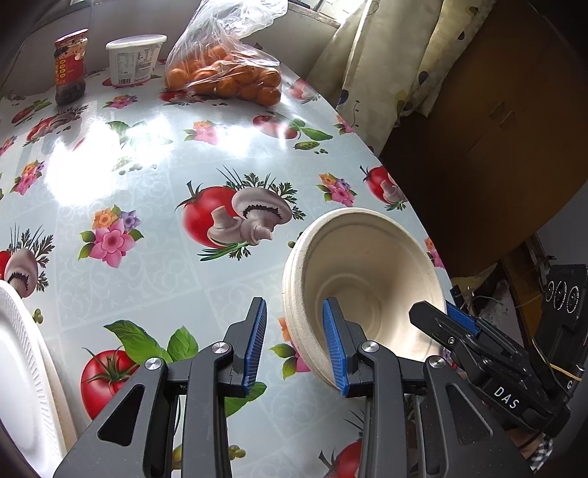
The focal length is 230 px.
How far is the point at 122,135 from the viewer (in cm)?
18.5

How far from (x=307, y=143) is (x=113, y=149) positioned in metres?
0.257

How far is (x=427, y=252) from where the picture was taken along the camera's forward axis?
0.931ft

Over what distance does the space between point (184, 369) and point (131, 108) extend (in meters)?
0.338

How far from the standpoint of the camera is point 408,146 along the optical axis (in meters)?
0.804

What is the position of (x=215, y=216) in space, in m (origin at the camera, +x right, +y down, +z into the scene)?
(-0.066, -0.026, 0.184)

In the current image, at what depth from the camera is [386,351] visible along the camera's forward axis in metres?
0.075

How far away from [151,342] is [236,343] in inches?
3.16

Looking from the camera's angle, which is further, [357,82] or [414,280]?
[357,82]

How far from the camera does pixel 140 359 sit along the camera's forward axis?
0.107 m

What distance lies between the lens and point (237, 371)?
7.2 centimetres

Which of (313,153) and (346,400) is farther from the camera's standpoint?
(313,153)

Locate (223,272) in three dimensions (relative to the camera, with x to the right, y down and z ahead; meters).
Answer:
(-0.051, 0.019, 0.163)

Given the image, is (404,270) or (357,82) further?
(357,82)

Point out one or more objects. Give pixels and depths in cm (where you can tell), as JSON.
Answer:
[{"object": "curtain", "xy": [368, 74], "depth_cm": 38.3}, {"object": "jar", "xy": [72, 66]}, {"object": "white plate", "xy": [22, 368]}, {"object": "table", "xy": [147, 184], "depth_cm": 17.1}, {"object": "tub", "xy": [136, 59]}]

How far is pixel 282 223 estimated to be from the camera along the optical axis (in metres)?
0.208

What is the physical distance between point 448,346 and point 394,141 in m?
0.966

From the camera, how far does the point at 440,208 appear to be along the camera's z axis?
0.777m
